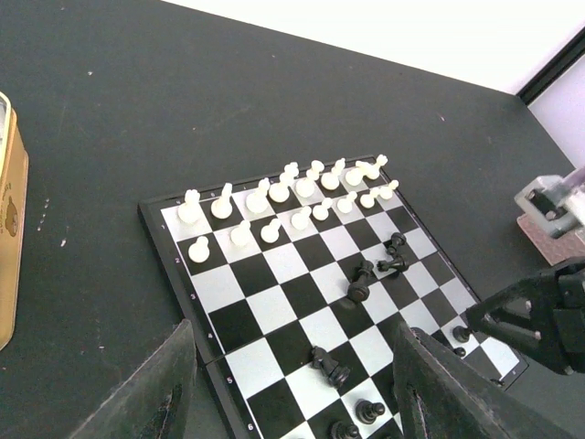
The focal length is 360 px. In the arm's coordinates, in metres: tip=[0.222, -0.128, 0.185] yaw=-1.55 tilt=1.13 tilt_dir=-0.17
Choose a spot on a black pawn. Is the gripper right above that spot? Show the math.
Black pawn: pixel (366, 411)
Spot straight below the gripper: (193, 428)
Error right in the image ~ 0.115 m
Error up in the image ~ 0.015 m
Image right, in the arm's axes = (cos(yaw), sin(yaw)) = (cos(-1.55), sin(-1.55)) = (0.021, -1.000)
Image up, in the arm's axes = (-sin(yaw), cos(yaw)) = (1.000, 0.021)
Move = error right * image right + error up * image up = 0.115 * (0.021, -1.000) + 0.015 * (1.000, 0.021) = (0.017, -0.115) m
Goal = tip + move = (0.222, -0.128) + (0.017, -0.115) = (0.239, -0.243) m
Distance to move = sqrt(0.017**2 + (-0.115)**2) = 0.116 m
Lined up (within 0.02 m)? 0.116 >= 0.02, so no
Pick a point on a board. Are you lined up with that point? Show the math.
Board: pixel (262, 302)
Spot straight below the gripper: (193, 428)
Error right in the image ~ 0.036 m
Error up in the image ~ 0.087 m
Image right, in the arm's axes = (cos(yaw), sin(yaw)) = (cos(-1.55), sin(-1.55)) = (0.021, -1.000)
Image up, in the arm's axes = (-sin(yaw), cos(yaw)) = (1.000, 0.021)
Move = error right * image right + error up * image up = 0.036 * (0.021, -1.000) + 0.087 * (1.000, 0.021) = (0.088, -0.034) m
Goal = tip + move = (0.222, -0.128) + (0.088, -0.034) = (0.310, -0.162) m
Distance to move = sqrt(0.088**2 + (-0.034)**2) = 0.094 m
Lined up (within 0.02 m)? 0.094 >= 0.02, so no
